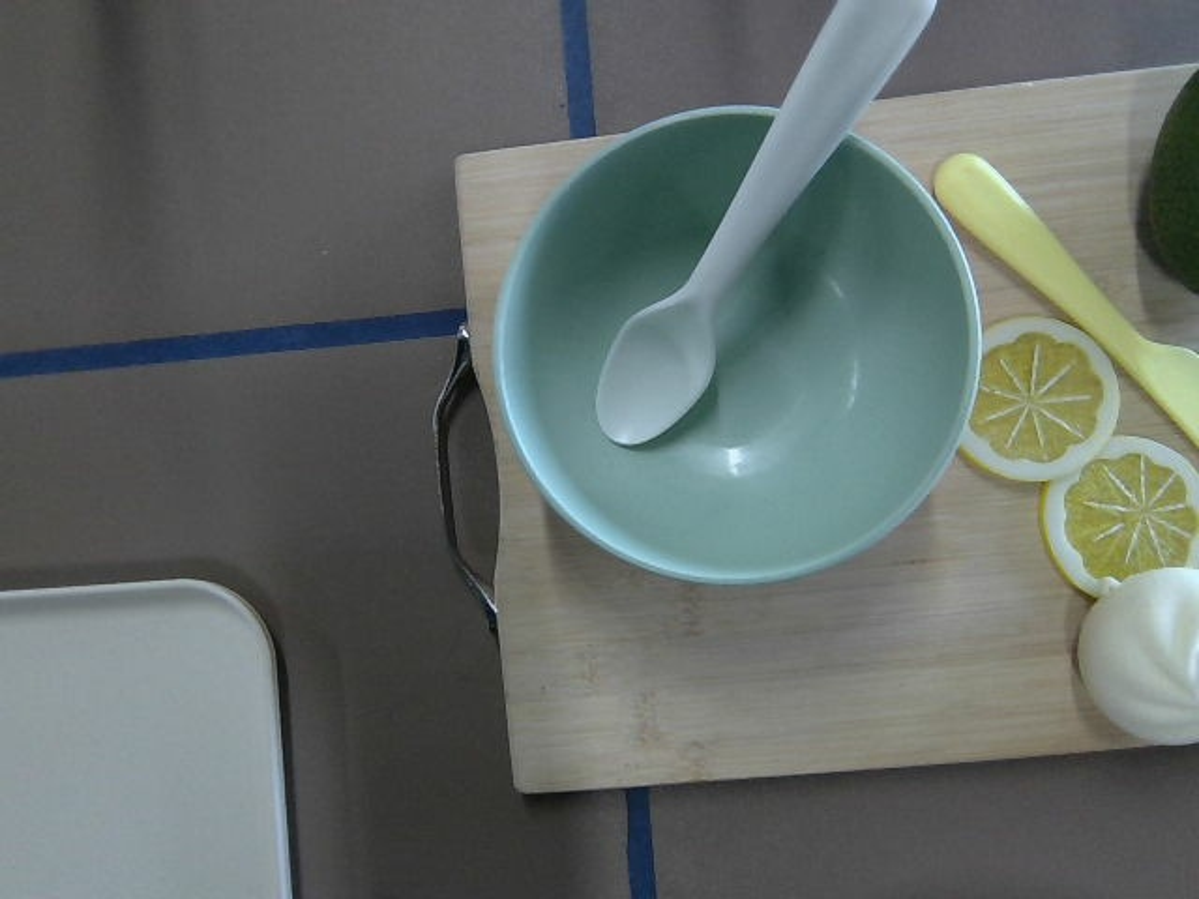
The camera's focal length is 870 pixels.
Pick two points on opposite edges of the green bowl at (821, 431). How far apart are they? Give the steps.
Real size ≈ 13.5 cm
Edge pixels: (508, 275), (965, 421)
Apparent size = √((965 − 508)² + (421 − 275)²) = 480 px
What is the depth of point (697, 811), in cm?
32.9
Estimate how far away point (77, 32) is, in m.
0.352
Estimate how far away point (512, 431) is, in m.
0.252
